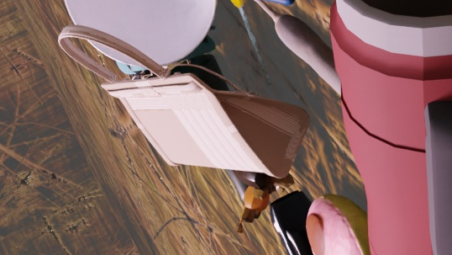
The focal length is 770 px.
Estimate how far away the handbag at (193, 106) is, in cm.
66.9
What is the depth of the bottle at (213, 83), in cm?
82.6
